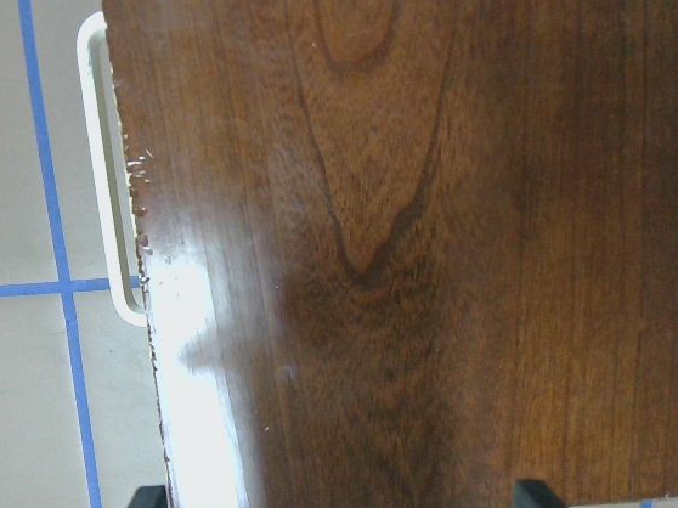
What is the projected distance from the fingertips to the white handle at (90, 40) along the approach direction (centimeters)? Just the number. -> 14.6
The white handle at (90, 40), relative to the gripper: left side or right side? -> left
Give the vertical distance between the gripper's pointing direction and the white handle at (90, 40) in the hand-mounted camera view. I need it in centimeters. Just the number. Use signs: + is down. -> -17.1
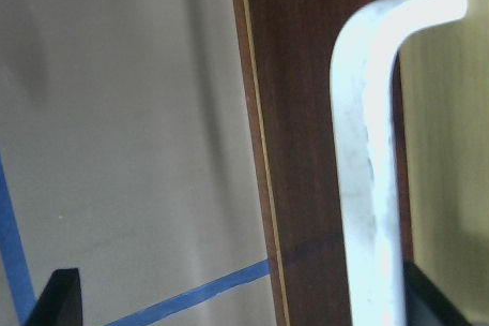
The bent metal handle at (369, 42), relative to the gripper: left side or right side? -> right
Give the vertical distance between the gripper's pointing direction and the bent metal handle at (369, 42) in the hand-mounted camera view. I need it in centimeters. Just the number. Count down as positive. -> -7.5
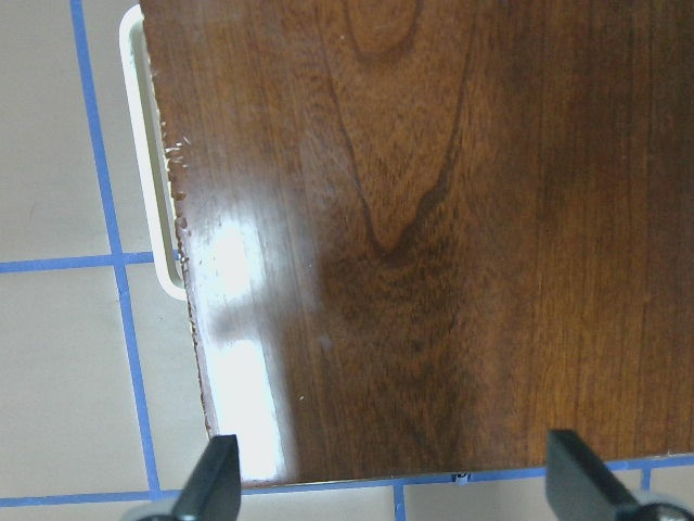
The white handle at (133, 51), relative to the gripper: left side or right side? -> left
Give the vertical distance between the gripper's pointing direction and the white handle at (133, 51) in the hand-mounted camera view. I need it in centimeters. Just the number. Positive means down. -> -15.8
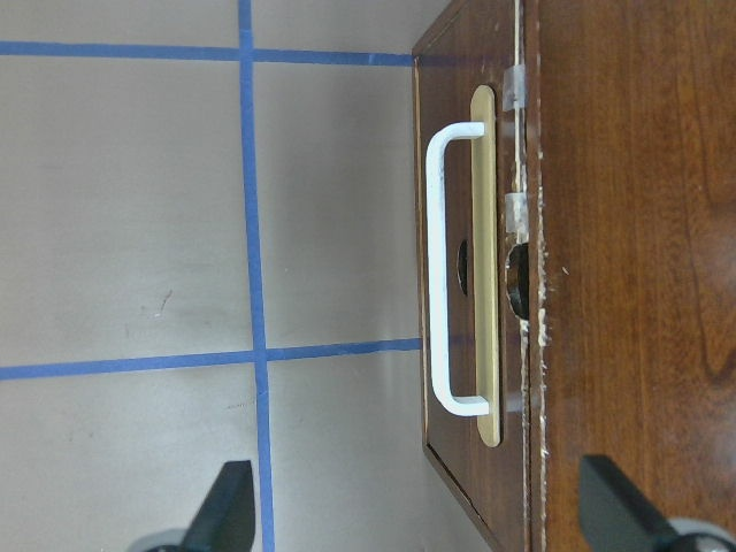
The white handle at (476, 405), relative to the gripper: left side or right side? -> right
